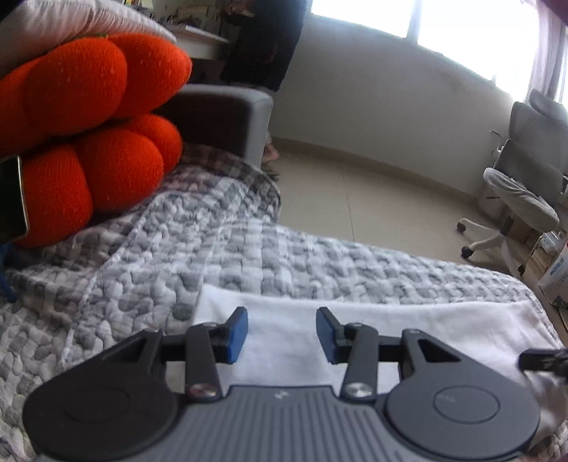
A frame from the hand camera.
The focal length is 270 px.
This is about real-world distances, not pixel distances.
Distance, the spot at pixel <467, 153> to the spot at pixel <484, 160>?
about 176 mm

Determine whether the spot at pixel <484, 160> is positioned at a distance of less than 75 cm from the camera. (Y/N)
N

